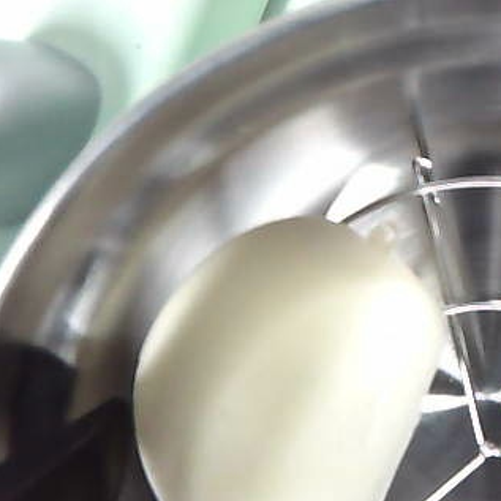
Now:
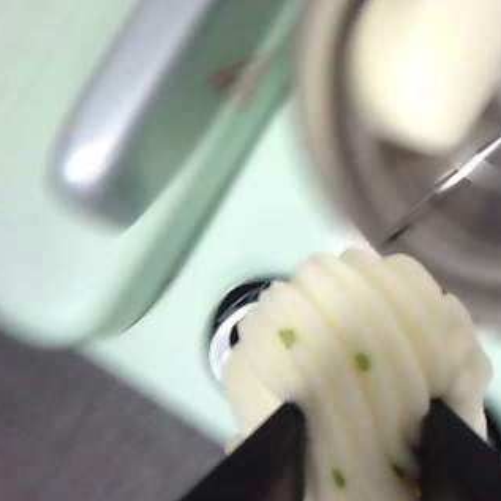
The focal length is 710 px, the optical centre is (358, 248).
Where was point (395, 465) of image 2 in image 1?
moved
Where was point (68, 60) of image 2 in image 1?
out of view
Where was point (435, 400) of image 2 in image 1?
on the gripper
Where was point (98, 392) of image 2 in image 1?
out of view
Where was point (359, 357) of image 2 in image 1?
out of view
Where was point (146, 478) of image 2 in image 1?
out of view
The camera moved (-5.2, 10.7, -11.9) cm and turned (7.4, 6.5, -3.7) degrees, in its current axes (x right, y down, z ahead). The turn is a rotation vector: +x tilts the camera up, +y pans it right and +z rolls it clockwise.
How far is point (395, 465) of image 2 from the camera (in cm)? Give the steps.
Match in image 1: it moved, so can't triangulate
Depth by eye ≈ 11.5 cm
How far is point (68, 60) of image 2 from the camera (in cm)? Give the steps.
Match in image 1: out of view, so can't triangulate
Depth by eye ≈ 26.4 cm
